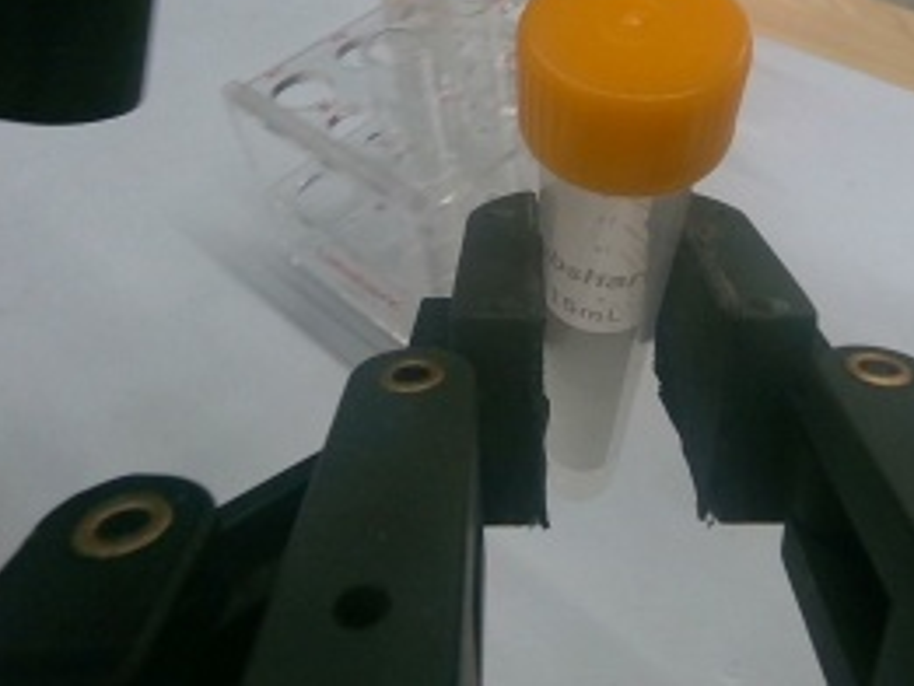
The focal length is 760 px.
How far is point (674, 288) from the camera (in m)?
0.09
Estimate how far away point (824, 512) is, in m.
0.07
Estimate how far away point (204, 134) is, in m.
0.31
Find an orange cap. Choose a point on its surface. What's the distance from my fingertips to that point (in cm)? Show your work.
Where the fingertips would meet: at (605, 310), depth ≈ 11.2 cm
Orange cap: at (635, 36), depth ≈ 5.9 cm
Forward = object depth - fingertip depth = 5.9 - 11.2 = -5.3 cm
Right of the fingertips ≈ -0.2 cm
Down from the fingertips ≈ -2.4 cm
Straight-line distance = sqrt(forward^2 + right^2 + down^2) = sqrt((-5.3)^2 + (-0.2)^2 + (-2.4)^2) = 5.8 cm
